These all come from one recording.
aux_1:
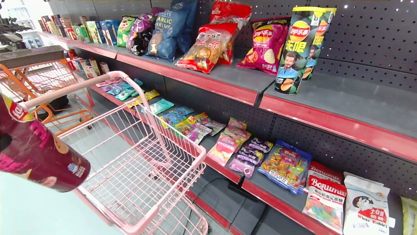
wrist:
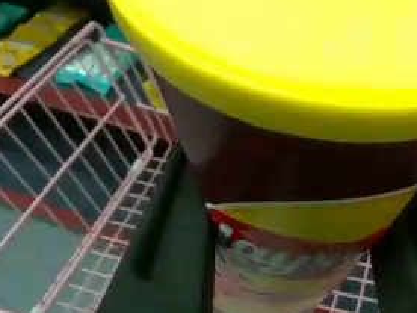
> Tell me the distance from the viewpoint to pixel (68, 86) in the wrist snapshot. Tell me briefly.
Roughly 980 millimeters from the viewpoint.
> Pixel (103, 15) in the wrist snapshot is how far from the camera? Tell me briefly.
About 1149 millimeters from the camera.
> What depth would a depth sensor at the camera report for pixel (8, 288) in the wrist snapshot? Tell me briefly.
Maybe 1299 millimeters.
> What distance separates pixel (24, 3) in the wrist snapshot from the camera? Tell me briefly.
Estimated at 1237 millimeters.
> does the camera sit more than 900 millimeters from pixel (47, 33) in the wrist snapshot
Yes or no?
Yes
